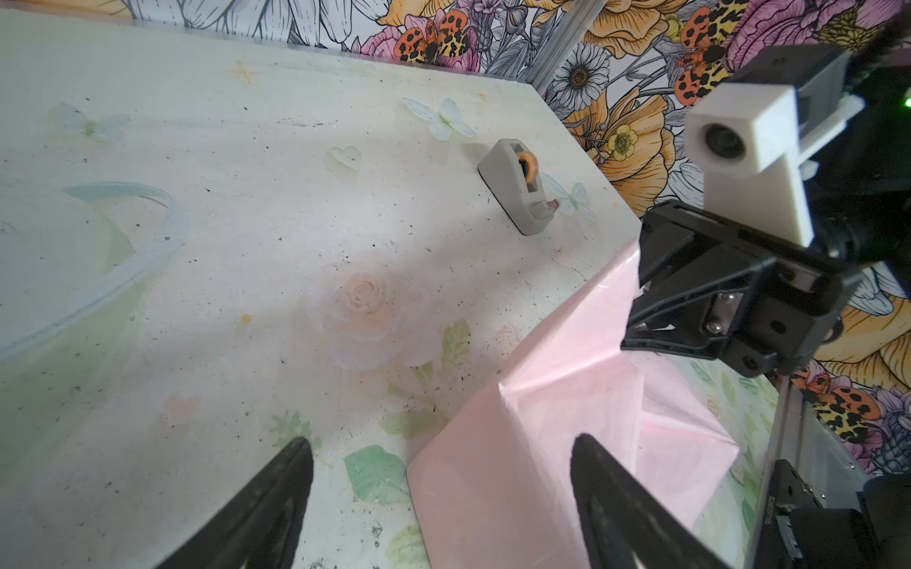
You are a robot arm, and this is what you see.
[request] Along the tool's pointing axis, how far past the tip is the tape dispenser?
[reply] 34.7cm
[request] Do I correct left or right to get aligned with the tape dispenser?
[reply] right
